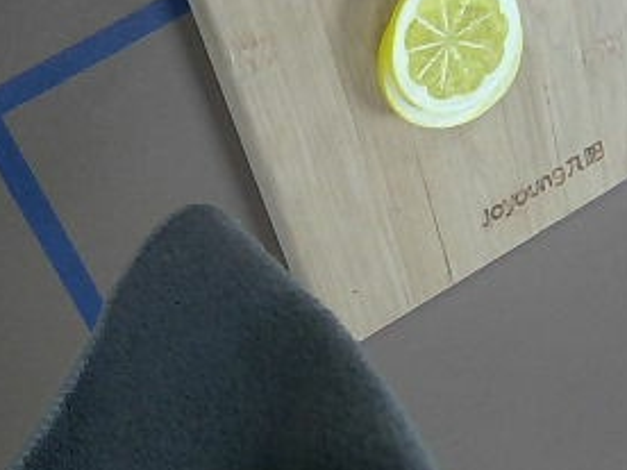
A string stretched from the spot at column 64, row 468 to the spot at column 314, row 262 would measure 24.1 cm.
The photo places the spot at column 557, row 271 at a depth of 52.1 cm.
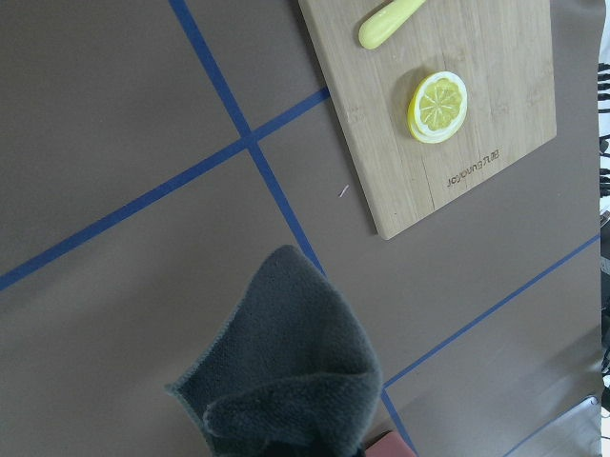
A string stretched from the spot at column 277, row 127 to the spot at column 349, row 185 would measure 9.8 cm.
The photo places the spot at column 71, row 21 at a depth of 29.3 cm.
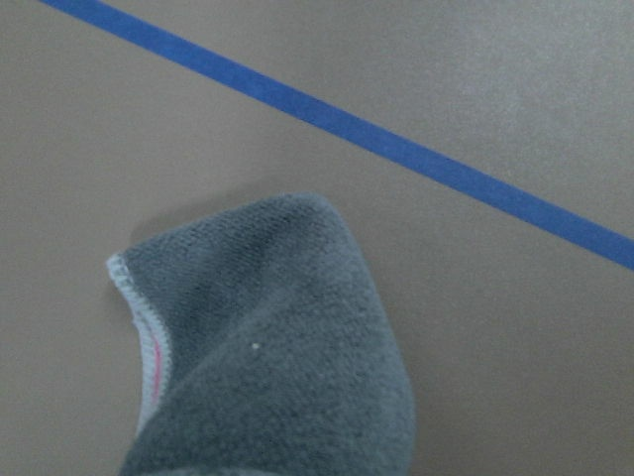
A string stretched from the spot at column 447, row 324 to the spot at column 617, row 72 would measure 11.5 cm.
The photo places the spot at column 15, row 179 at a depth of 18.2 cm.
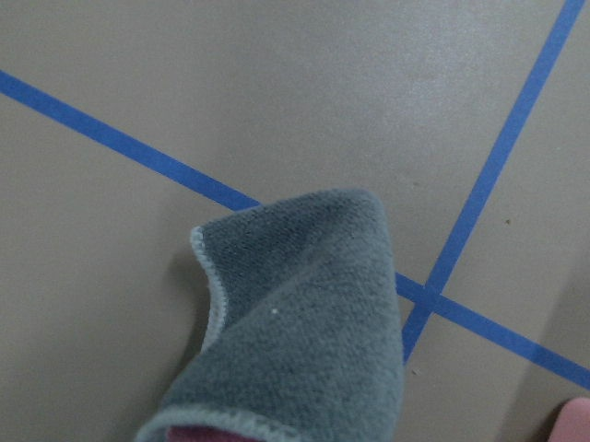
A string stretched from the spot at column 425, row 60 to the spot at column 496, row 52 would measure 4.0 cm.
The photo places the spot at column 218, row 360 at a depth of 11.8 cm.
